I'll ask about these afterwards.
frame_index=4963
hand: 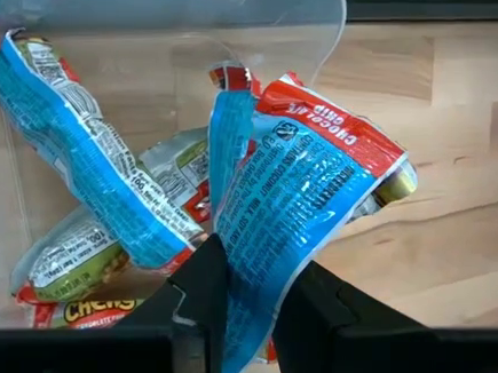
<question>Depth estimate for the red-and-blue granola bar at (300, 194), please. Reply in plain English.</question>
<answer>It's about 0.081 m away.</answer>
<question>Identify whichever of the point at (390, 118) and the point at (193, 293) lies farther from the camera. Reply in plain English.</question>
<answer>The point at (390, 118), it's more distant.</answer>
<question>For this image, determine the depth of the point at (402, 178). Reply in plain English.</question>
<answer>It's 0.082 m away.</answer>
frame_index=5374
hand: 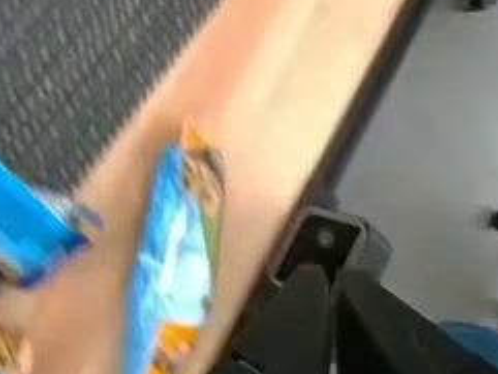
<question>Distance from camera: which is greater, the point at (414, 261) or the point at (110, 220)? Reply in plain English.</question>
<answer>The point at (414, 261), it's more distant.</answer>
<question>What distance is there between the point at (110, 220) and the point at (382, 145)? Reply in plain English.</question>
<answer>That's roughly 1.325 m.</answer>
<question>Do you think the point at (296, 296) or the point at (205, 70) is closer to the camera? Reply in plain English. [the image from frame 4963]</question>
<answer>the point at (296, 296)</answer>
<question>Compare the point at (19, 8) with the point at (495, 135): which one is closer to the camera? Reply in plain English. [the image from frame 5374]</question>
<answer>the point at (19, 8)</answer>
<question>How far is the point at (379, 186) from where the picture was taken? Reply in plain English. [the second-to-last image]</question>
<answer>It's about 0.083 m away.</answer>
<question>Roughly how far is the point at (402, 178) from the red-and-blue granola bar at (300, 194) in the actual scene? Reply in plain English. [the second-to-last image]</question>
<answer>Somewhere around 0.022 m.</answer>
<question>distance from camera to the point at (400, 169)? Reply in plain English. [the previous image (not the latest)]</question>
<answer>Depth: 0.081 m.</answer>
